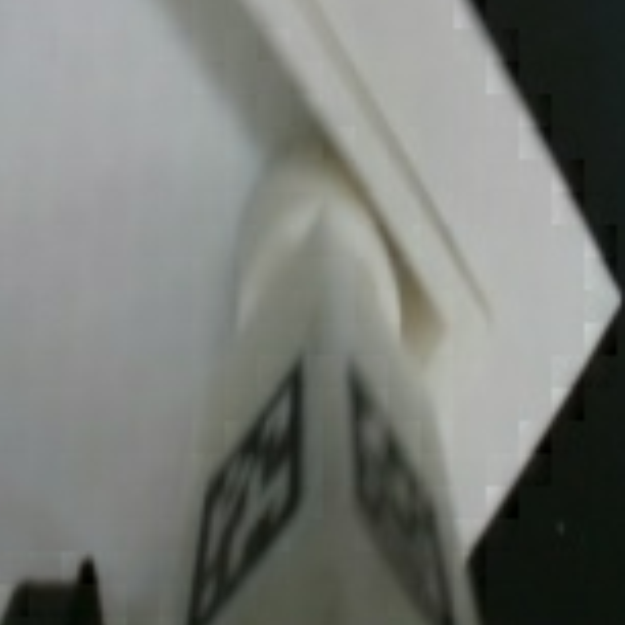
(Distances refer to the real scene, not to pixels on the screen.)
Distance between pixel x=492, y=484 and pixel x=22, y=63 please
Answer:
113mm
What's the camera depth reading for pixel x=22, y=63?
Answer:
140mm
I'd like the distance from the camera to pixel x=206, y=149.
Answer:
147mm
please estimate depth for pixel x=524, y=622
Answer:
185mm
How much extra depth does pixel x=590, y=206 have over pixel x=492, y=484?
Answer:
21mm
